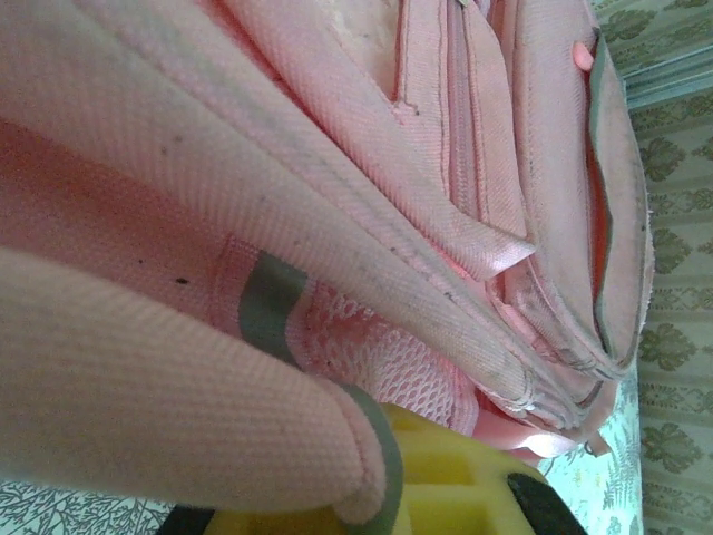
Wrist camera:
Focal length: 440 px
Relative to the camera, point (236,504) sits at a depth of 48 millimetres.
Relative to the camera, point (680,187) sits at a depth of 634 millimetres.
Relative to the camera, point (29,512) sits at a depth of 132 millimetres.
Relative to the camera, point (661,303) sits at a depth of 635 millimetres.
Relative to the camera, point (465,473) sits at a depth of 67 millimetres.
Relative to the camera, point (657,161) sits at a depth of 658 millimetres.
